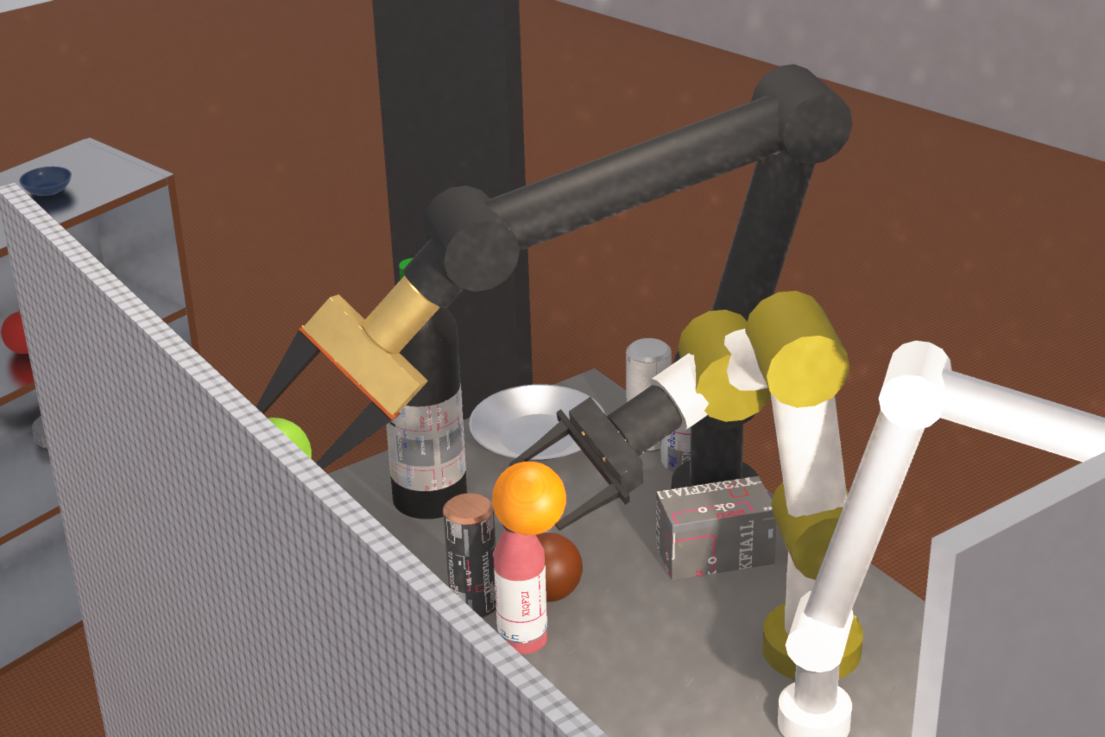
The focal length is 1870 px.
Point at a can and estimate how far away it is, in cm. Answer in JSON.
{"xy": [471, 551], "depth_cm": 194.8}
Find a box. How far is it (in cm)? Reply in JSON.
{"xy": [715, 527], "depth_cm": 202.4}
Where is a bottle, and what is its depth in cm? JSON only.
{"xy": [430, 424], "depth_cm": 209.0}
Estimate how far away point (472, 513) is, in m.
1.938
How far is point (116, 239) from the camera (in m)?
3.444
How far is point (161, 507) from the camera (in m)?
1.728
